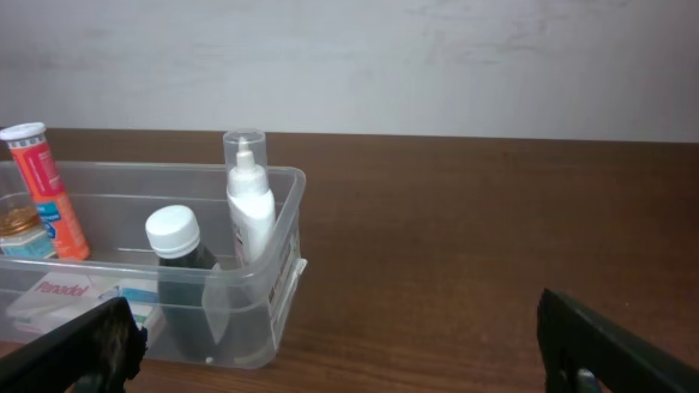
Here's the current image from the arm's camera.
Q1. How far forward of the tool tip is the small bottle at (24,239), along the tool axis (m)? Answer in JSON.
A1. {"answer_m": 0.236}

Q2. What's the left-right separation from the fingertips to the small bottle at (24,239) (m)? Answer in JSON. Positive means left.
A2. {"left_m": 0.285}

Q3. what's the forward distance to the orange bottle at (24,137) from the fingertips along the gripper's axis
Report lengths in m. Answer in JSON.
A3. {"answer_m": 0.239}

Q4. how far is the white bottle at (249,195) in front of gripper along the direction its pointing
Report lengths in m. Answer in JSON.
A4. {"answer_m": 0.175}

Q5. Tell me the sideways distance I'd have to cover to line up with the orange bottle at (24,137). Report lengths in m. Answer in JSON. Count left as positive.
A5. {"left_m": 0.254}

